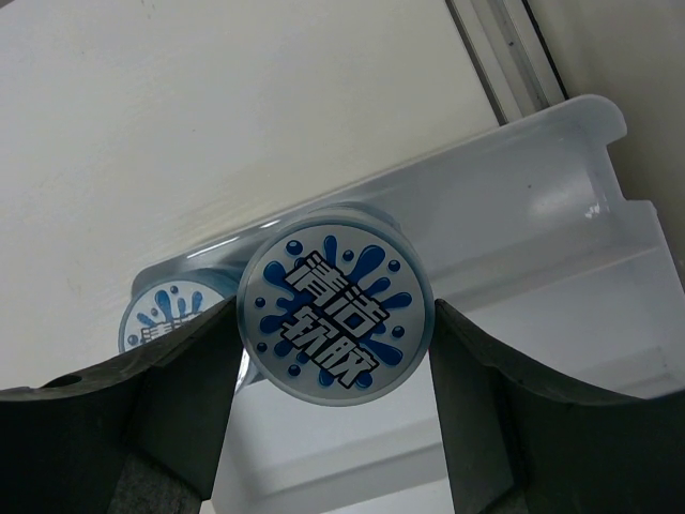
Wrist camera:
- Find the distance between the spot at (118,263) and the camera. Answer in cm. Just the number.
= 26.3
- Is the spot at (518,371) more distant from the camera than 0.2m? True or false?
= False
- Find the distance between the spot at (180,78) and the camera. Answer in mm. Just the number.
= 249
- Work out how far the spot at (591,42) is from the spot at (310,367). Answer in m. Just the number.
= 0.208
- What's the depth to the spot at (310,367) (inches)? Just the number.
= 5.3
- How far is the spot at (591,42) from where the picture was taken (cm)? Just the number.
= 20.8
